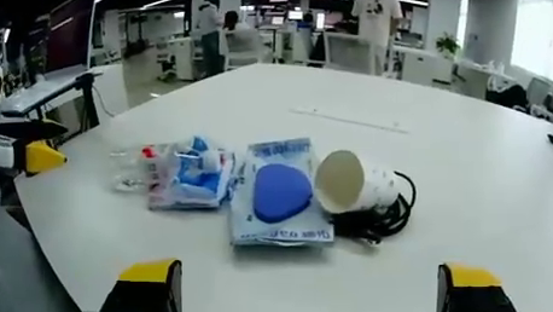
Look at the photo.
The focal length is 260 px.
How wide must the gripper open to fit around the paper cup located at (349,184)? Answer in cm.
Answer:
6.1 cm.
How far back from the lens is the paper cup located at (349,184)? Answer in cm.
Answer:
25.6 cm.
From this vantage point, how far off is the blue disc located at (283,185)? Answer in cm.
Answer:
32.7 cm.
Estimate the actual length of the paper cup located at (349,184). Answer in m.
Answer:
0.092 m.
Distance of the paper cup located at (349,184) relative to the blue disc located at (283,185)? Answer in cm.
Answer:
10.3 cm.
